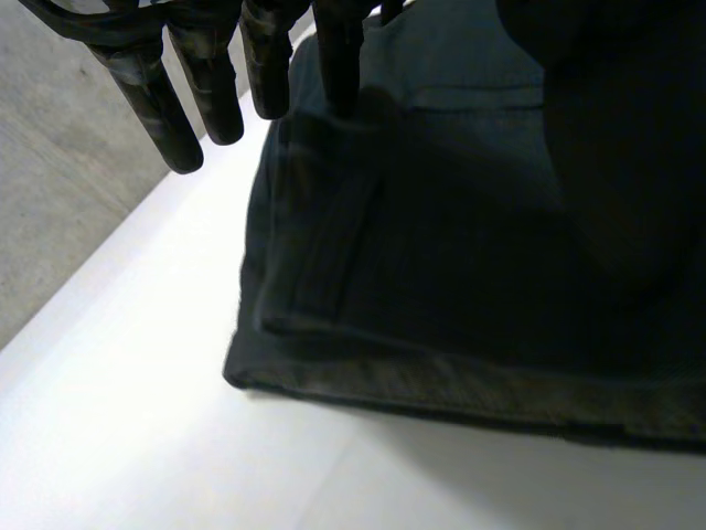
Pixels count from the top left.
The spot at (29, 311): how much farther than the spot at (180, 245) in meters? Just the number.
0.16
The spot at (235, 242): how much farther than the spot at (218, 346) in meters? Just the number.
0.07
The spot at (131, 161): how much farther than the spot at (215, 332) in meters? Just the number.
0.33
Tell me if the spot at (154, 443) is beyond 0.14 m from the camera. Reply YES or NO.
YES
So how far is the spot at (235, 242) from the spot at (29, 311) in meters? Just the number.
0.40
Estimate the real-world distance between the spot at (180, 245) and the spot at (154, 443). Give it in meters. Just the number.
0.20
need distance the spot at (218, 346) to the spot at (131, 161)
Give it in meters. Just the number.
0.45
